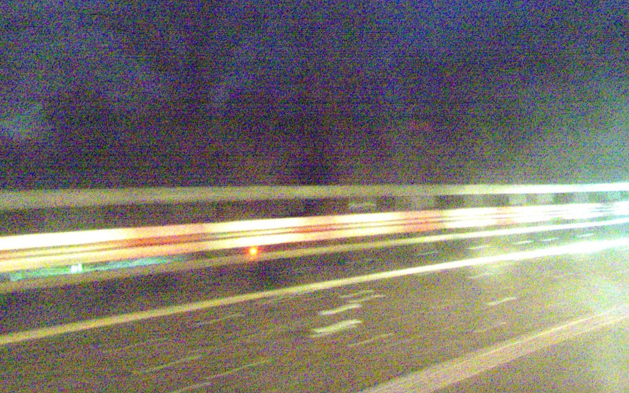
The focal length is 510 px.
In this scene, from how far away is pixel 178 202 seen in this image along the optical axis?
6.08 m

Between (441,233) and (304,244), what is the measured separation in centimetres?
292

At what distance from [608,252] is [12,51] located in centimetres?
2158

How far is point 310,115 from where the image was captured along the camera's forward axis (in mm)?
31197

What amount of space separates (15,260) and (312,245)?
3368 mm

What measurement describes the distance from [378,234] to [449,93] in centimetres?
2405

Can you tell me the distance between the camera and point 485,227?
35.2ft

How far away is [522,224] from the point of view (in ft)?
32.6

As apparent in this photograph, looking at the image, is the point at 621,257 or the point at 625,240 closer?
the point at 621,257

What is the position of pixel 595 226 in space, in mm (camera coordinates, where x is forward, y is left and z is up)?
(12515, -7152, -738)

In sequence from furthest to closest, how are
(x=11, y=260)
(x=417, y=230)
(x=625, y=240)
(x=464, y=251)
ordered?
(x=625, y=240) → (x=464, y=251) → (x=417, y=230) → (x=11, y=260)

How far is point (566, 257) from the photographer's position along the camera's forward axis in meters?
8.45

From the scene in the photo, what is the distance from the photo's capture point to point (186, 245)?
5.84 m

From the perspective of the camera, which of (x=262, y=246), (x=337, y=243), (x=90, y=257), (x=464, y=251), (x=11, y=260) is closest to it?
(x=11, y=260)

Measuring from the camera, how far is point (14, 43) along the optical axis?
22728 millimetres

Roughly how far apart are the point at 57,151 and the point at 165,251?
1900 cm

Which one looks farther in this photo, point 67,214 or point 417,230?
point 417,230

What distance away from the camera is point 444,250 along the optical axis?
856 cm

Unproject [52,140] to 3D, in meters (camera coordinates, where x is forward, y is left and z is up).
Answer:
(22.61, 11.22, 2.36)

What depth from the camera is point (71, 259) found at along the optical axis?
5.14m

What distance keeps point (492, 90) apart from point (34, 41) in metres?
22.0

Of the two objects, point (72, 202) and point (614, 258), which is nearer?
point (72, 202)

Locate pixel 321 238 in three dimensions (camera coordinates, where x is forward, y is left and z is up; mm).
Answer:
(6898, -104, -537)
